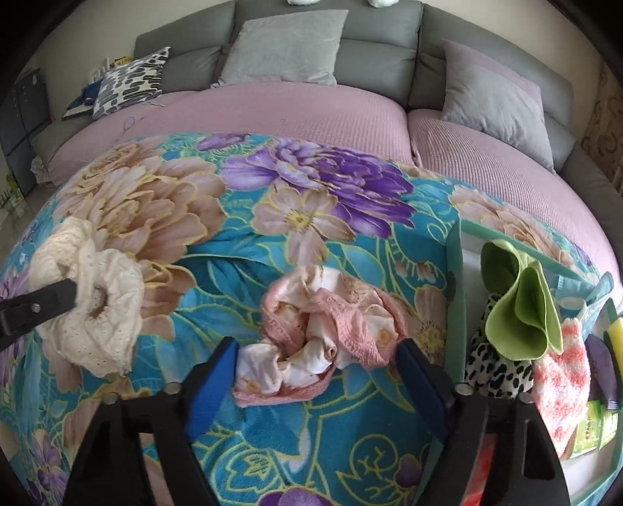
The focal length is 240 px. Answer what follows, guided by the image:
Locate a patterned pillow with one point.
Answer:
[132,81]

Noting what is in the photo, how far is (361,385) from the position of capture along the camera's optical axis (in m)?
0.118

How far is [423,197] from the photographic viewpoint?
0.713ft

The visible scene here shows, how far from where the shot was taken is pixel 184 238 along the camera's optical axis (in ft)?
0.555

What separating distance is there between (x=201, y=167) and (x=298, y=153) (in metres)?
0.113

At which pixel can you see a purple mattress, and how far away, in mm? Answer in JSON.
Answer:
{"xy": [272, 113], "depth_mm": 350}

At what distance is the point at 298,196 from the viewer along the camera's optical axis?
203 millimetres

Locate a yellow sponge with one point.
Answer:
(615, 334)

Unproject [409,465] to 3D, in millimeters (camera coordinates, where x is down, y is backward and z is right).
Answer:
(102, -91, 50)

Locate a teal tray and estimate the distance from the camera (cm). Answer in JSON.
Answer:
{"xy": [453, 311], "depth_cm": 13.3}

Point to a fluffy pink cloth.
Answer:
(561,369)

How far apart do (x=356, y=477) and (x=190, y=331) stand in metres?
0.125

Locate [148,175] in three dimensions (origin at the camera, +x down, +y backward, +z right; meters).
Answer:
(-0.123, -0.223, -0.206)

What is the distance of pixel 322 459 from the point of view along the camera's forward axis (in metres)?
0.095

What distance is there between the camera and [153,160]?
0.803 feet

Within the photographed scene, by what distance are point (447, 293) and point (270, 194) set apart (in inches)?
6.59

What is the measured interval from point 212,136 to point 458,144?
442 mm

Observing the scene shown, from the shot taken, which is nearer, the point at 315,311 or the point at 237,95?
the point at 315,311

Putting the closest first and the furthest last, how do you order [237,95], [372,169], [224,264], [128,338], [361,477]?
[361,477] < [128,338] < [224,264] < [372,169] < [237,95]

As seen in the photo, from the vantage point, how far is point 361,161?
0.250 meters

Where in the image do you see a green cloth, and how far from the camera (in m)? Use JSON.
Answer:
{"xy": [518, 311], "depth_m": 0.090}

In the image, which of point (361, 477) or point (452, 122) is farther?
point (452, 122)

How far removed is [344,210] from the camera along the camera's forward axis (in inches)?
7.70
